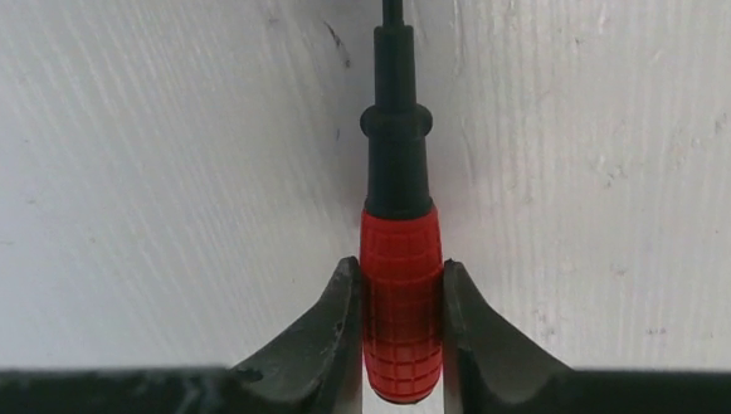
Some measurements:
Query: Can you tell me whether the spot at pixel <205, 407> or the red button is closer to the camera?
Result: No red button visible.
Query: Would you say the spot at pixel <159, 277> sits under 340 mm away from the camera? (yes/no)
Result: Yes.
